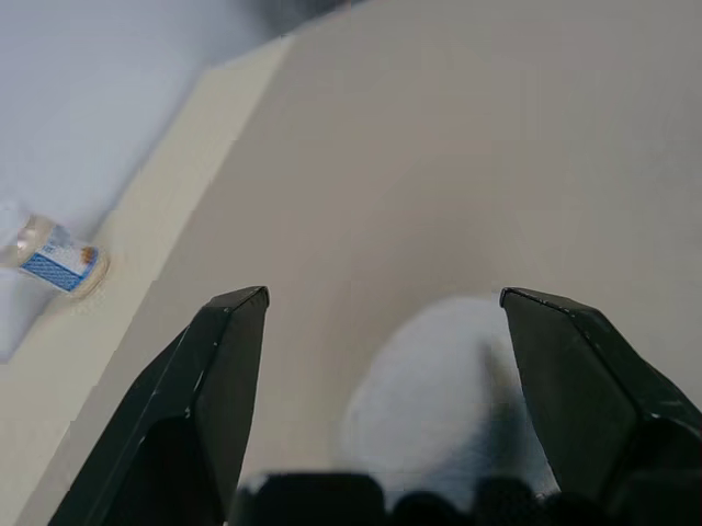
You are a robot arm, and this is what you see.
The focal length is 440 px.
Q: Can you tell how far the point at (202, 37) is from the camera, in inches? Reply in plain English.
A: The range from the camera to the point at (202, 37) is 30.5 inches.
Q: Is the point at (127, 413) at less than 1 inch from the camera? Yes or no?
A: no
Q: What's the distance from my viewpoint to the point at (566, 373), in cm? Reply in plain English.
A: The point at (566, 373) lies at roughly 7.5 centimeters from the camera.
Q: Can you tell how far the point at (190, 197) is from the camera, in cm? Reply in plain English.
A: The point at (190, 197) lies at roughly 50.5 centimeters from the camera.
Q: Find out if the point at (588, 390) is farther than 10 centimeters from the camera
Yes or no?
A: no
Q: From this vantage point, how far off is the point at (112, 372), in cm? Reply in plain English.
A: Along the camera's viewing axis, the point at (112, 372) is 38.2 centimeters out.
